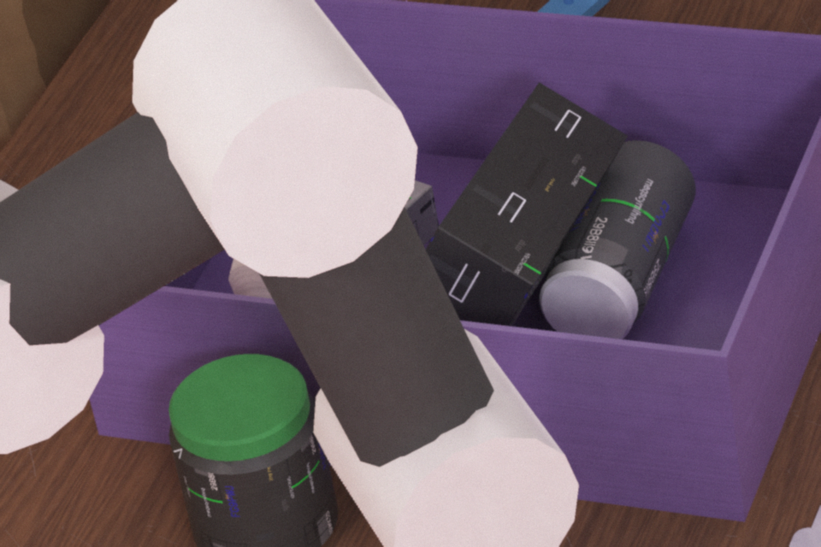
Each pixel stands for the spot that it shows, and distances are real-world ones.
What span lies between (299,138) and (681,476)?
1.494 ft

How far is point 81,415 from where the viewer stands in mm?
2030

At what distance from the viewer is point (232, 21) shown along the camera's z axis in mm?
1537

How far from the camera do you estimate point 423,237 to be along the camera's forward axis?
6.907 ft

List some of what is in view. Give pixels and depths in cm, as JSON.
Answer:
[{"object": "box", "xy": [521, 207], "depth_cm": 193.3}]

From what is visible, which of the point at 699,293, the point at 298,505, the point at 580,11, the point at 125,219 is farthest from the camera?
the point at 580,11

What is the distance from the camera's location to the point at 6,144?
7.439 feet

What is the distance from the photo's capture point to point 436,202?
2143 mm

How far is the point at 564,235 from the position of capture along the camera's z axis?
1.936m

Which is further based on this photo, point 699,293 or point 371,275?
point 699,293

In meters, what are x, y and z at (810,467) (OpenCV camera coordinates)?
(0.226, 0.109, 1.901)

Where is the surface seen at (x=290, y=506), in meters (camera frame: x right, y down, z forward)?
(-0.067, 0.129, 1.868)

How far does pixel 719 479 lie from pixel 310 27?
0.448 metres

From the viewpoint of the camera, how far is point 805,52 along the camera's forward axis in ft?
6.655

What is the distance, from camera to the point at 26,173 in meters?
2.237

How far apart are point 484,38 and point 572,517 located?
49.8 centimetres

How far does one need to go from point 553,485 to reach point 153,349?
14.15 inches
